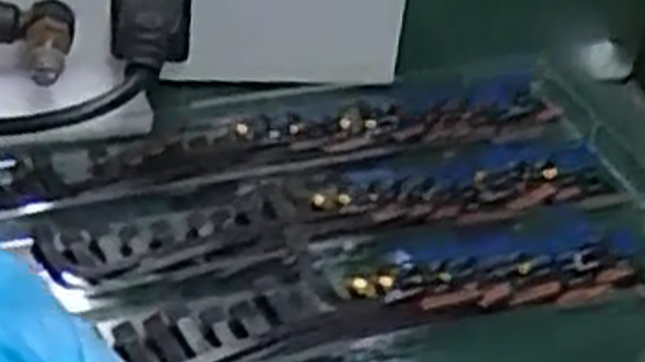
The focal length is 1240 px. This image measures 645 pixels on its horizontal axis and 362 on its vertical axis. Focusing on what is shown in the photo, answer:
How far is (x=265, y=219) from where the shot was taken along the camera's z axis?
40.0cm

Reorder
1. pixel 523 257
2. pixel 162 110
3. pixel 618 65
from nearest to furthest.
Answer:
1. pixel 523 257
2. pixel 162 110
3. pixel 618 65

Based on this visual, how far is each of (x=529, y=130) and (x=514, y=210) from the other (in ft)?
0.17

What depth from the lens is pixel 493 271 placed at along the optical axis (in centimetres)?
39.6

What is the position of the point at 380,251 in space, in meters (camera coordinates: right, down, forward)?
(0.018, 0.022, 0.396)

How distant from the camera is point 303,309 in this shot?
1.224ft

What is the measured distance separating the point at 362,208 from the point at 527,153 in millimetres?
73

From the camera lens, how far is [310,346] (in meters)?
0.36

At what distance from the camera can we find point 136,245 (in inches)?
15.40

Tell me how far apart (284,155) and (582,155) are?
0.11 metres

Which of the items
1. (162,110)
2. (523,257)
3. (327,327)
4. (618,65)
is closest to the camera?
(327,327)

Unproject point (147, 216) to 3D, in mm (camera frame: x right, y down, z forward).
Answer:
(-56, 12, 400)

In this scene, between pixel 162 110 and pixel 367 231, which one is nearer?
pixel 367 231

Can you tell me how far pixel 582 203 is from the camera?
1.411ft

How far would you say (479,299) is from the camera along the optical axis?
38.6 centimetres

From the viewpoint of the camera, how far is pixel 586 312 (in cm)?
38.8

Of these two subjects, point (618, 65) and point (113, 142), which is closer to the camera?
point (113, 142)

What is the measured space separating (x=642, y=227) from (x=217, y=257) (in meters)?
0.14

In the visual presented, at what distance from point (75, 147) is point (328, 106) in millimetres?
95

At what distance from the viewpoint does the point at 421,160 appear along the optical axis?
1.449 ft

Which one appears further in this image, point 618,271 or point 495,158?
point 495,158

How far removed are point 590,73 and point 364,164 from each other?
4.72 inches

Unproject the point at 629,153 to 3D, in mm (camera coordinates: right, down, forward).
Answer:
(107, -10, 458)
